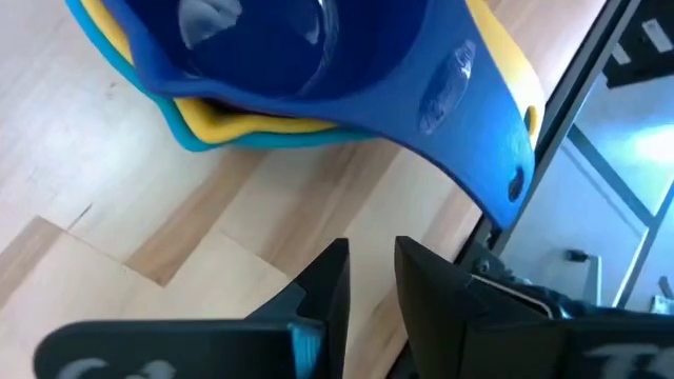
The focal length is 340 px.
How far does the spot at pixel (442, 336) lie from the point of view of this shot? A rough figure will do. 7 cm
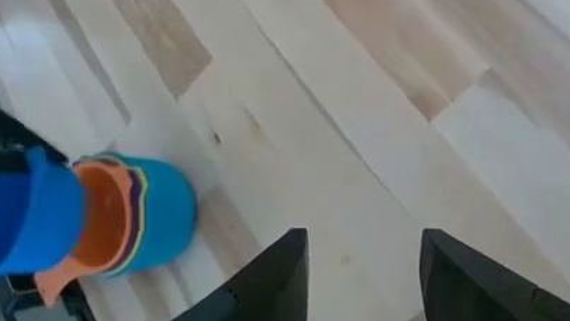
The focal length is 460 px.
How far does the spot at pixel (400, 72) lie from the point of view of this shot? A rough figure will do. 27 cm
